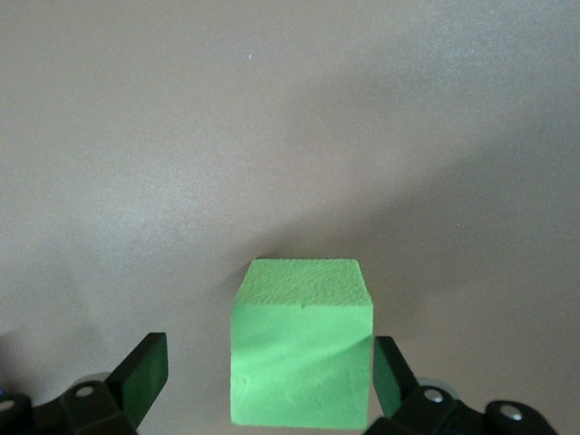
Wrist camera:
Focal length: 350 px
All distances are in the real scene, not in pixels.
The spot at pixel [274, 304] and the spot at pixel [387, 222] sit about 85 mm from each other.
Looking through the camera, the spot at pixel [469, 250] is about 195 mm away.
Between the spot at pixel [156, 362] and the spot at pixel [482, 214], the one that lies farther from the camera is the spot at pixel [482, 214].
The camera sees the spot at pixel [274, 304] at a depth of 145 mm.
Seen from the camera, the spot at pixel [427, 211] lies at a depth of 192 mm.
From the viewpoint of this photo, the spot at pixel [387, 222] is 195 mm away.
